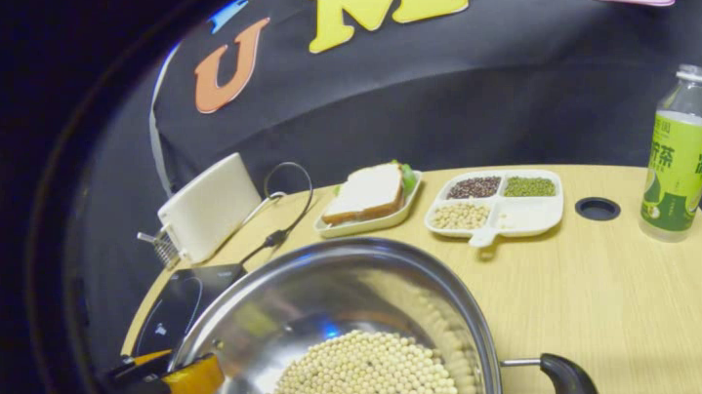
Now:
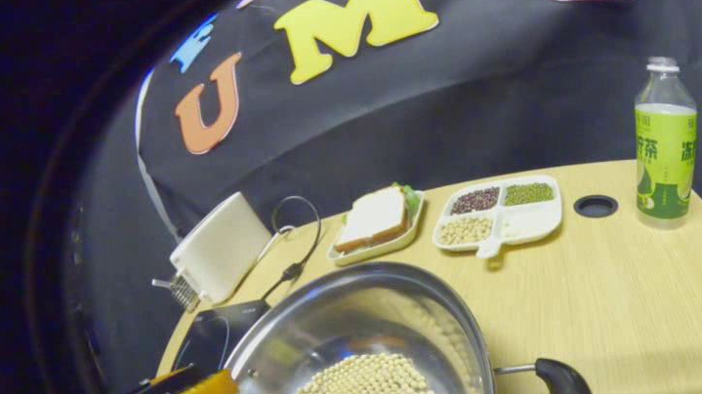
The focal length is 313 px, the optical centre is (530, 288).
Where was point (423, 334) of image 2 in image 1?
[411, 316]
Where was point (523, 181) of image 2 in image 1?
[526, 175]
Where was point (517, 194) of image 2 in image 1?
[519, 186]
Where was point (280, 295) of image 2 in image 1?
[260, 261]
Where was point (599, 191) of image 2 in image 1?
[603, 194]
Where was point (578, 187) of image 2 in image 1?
[581, 188]
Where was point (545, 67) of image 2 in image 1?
[567, 65]
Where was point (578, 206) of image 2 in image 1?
[579, 206]
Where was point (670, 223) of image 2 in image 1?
[672, 235]
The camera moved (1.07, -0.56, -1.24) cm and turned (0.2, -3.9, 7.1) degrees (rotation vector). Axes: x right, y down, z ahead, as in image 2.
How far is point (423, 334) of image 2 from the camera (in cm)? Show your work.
Match in image 1: (411, 316)
Lens distortion: too large to triangulate
Estimated depth ≈ 21.8 cm
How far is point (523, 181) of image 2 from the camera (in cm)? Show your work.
Match in image 1: (526, 175)
Lens distortion: too large to triangulate
Estimated depth ≈ 44.8 cm
